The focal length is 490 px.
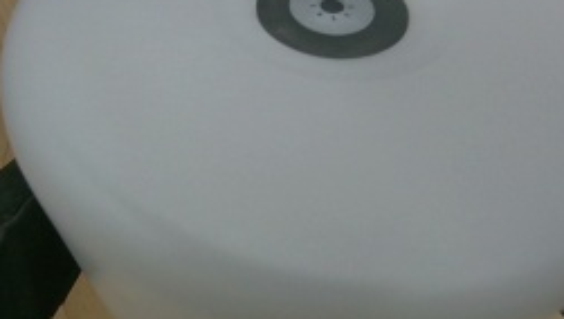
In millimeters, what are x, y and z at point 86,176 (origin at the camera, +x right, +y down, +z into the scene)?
(-20, 2, 48)

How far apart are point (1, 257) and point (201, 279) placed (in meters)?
0.034

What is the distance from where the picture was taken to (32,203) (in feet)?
0.224

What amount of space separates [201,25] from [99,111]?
1.7 centimetres

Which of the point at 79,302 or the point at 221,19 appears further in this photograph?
the point at 79,302

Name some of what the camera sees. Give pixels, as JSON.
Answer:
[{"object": "small dark grey ring", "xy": [333, 12]}]

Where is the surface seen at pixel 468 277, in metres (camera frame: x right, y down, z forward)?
(0.017, 0.011, 0.045)

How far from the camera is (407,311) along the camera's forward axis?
4.4cm

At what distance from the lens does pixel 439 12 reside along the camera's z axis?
0.212ft

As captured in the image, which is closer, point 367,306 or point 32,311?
point 367,306

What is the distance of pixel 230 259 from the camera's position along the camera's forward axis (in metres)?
0.044

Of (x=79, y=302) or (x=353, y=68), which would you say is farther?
(x=79, y=302)

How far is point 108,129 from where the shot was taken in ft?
0.164

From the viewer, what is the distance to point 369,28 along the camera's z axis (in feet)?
0.202

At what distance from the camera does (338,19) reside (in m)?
0.062

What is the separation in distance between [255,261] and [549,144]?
0.035 metres

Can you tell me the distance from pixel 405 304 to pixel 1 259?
5.1cm

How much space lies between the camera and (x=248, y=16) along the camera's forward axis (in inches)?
2.42
